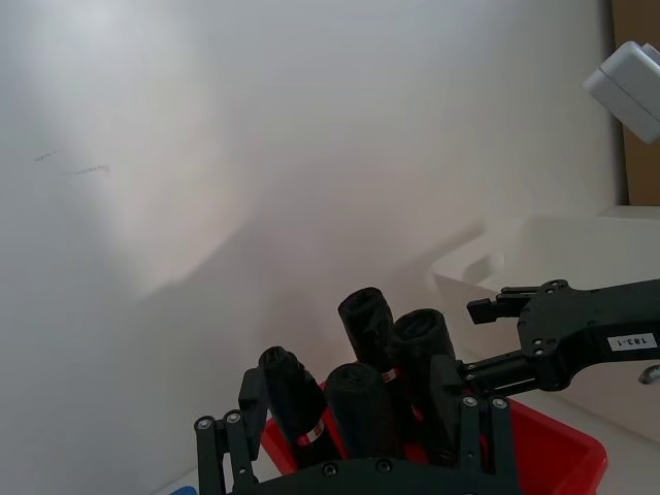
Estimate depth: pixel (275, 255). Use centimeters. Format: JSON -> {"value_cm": 48.5}
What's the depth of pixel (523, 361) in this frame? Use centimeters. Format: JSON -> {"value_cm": 22.8}
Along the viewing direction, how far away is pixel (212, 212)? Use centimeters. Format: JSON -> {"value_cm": 44.7}
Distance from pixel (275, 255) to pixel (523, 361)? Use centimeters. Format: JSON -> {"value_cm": 31.5}
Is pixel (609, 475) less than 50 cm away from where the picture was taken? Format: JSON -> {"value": true}
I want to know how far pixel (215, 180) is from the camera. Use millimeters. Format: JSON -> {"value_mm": 445}
